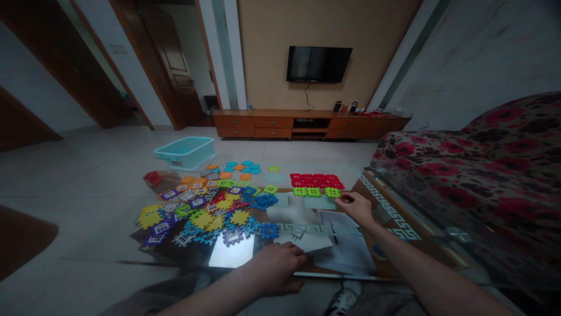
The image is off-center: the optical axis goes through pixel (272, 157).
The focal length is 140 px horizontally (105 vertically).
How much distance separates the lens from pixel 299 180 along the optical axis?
611 mm

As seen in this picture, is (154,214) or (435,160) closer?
(154,214)

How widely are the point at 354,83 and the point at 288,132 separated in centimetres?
123.8

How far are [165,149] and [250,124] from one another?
4.350ft

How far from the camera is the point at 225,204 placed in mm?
482

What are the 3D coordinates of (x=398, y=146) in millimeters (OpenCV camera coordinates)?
(905, -105, 976)

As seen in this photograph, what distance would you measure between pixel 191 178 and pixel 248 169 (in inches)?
10.24

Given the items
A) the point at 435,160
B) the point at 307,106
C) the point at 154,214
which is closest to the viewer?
the point at 154,214

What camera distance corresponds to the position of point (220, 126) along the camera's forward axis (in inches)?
71.83

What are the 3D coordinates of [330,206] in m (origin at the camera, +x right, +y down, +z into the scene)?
(0.216, 0.245, 0.508)

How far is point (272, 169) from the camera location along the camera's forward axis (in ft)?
2.317

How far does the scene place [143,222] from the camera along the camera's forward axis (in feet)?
1.347

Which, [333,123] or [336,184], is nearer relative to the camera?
[336,184]

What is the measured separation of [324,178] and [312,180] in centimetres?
6.0

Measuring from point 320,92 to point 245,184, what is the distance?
6.710ft

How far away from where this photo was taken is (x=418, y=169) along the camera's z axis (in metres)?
0.847

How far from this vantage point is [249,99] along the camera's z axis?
6.145ft

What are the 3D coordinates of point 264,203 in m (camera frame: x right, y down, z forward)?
(-0.030, 0.217, 0.487)

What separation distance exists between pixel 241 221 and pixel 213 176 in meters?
0.311

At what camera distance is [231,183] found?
580 mm

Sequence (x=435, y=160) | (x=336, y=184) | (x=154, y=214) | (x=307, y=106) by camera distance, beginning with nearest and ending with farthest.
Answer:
(x=154, y=214)
(x=336, y=184)
(x=435, y=160)
(x=307, y=106)

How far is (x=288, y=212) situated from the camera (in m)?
0.669
